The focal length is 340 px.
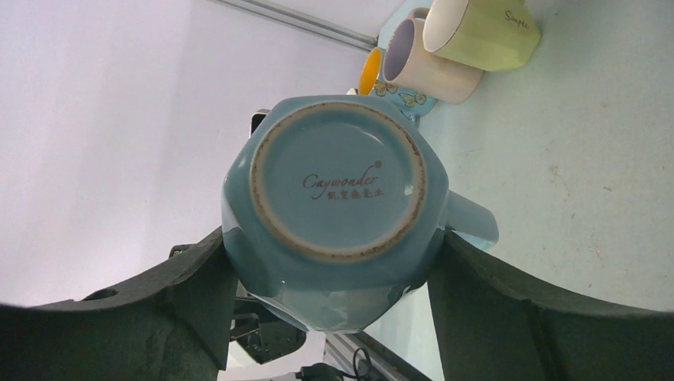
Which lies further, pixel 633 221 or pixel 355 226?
pixel 633 221

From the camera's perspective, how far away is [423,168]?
0.093 m

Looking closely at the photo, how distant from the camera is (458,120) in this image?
1.645 ft

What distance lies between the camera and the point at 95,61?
0.706 meters

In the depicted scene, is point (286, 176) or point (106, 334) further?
point (286, 176)

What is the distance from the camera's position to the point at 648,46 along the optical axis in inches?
11.01

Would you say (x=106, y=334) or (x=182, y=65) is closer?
(x=106, y=334)

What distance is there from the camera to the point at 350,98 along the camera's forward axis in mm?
101

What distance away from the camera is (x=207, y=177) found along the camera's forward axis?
2.511ft

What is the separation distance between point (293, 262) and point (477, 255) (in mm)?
56

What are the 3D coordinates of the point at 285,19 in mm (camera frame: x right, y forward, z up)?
(-134, 840, 422)

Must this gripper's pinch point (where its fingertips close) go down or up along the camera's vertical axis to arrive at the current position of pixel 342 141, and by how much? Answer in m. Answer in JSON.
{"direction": "up", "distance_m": 0.030}

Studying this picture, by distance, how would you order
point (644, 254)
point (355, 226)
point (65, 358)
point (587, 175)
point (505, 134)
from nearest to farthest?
point (65, 358) < point (355, 226) < point (644, 254) < point (587, 175) < point (505, 134)

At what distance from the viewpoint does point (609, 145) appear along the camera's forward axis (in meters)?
0.295

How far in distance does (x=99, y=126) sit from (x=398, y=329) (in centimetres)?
70.5

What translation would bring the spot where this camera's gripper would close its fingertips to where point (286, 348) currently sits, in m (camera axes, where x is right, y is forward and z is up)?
(-0.053, 0.198, -0.144)

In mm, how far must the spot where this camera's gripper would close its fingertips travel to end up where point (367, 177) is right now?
62

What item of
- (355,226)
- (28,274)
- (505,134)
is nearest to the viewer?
(355,226)

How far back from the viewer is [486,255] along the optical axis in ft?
0.344

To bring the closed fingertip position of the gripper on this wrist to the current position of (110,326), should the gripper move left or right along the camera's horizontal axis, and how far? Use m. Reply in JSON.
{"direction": "left", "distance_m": 0.036}

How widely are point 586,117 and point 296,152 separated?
33.7 centimetres

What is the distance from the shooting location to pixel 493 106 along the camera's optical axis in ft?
1.429

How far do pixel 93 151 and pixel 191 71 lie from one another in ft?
0.864

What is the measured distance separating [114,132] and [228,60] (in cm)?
29.2

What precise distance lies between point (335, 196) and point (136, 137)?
774 millimetres

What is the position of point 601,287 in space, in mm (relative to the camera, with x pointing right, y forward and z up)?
(217, 282, -81)

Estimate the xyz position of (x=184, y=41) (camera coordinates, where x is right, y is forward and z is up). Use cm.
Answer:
(-35.1, 77.0, 33.7)
